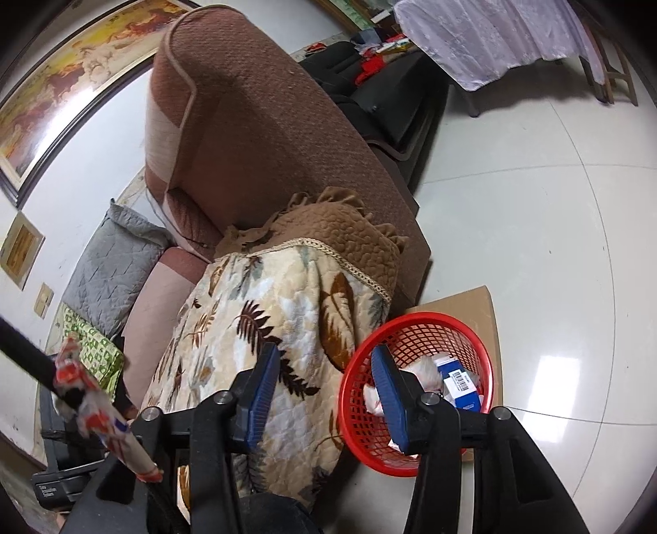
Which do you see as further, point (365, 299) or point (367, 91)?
point (367, 91)

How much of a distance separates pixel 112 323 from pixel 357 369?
1.041 metres

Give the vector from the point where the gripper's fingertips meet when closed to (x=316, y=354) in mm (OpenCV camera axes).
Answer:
(-13, 72, 256)

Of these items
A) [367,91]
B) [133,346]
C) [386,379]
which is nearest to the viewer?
[386,379]

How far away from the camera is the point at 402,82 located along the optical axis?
85.3 centimetres

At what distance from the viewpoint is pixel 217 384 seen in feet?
1.190

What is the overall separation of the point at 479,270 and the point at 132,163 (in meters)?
1.596

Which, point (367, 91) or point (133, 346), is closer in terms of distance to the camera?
point (133, 346)

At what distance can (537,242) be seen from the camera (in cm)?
49.6

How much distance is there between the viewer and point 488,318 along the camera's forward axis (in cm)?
40.1

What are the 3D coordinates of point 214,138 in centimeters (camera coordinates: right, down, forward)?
(-25.1, -33.6, 46.9)

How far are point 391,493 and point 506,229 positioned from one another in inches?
30.35

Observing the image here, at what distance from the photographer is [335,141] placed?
0.448 metres

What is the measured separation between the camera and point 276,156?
0.437 m

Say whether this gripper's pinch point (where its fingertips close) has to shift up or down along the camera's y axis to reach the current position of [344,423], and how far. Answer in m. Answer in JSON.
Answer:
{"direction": "down", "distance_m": 0.148}

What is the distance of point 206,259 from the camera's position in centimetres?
96.6

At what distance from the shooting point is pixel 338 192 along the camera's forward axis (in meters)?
0.442

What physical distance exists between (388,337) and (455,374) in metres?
0.113

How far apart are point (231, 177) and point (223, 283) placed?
282 millimetres

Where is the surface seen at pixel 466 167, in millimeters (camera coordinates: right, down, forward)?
(592, -486, 846)

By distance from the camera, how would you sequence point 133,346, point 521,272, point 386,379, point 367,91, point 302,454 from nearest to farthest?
1. point 386,379
2. point 302,454
3. point 521,272
4. point 133,346
5. point 367,91

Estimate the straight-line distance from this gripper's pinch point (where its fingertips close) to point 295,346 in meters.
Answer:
0.252

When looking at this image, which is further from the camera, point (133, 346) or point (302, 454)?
point (133, 346)

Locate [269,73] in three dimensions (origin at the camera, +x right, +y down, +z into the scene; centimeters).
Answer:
(-10.3, -39.8, 34.4)

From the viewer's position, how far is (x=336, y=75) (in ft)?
4.363

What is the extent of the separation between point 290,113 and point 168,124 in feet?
0.960

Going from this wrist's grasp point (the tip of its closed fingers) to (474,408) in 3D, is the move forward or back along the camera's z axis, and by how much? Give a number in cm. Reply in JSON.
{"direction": "forward", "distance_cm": 11.0}
